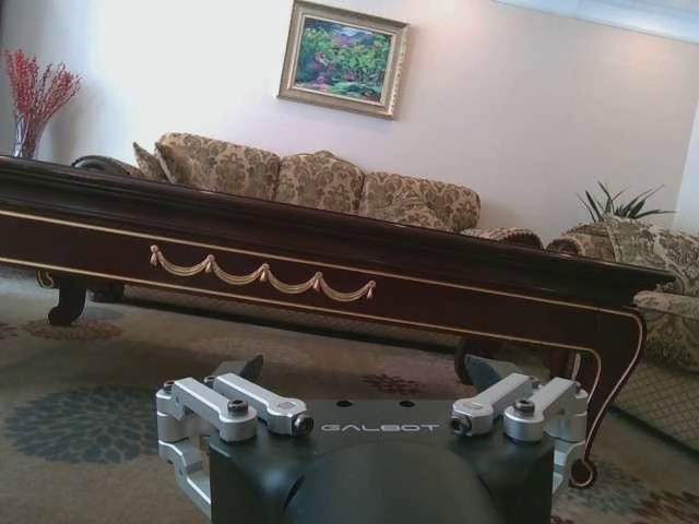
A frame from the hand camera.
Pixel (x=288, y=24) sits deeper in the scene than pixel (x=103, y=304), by 0.89 m.
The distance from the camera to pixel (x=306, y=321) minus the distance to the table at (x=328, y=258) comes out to 1.17 m.
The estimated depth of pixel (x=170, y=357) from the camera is 1.37 m.
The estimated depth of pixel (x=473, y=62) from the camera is 2.93 m.
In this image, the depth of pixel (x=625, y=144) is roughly 3.03 m.
